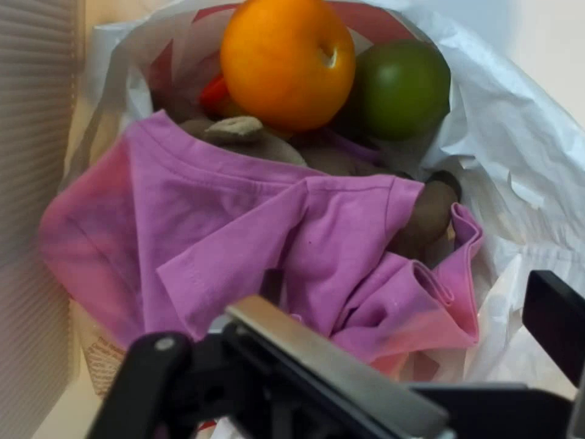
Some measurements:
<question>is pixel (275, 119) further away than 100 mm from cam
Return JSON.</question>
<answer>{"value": true}</answer>
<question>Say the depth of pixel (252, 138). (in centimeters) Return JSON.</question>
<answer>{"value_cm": 23.9}</answer>
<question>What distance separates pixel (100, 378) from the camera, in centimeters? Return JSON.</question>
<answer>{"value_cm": 33.1}</answer>
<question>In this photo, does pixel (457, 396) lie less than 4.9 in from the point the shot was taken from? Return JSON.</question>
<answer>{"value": true}</answer>
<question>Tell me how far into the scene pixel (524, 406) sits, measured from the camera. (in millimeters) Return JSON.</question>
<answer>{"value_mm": 84}</answer>
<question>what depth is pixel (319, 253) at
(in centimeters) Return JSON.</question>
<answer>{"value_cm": 22.8}</answer>
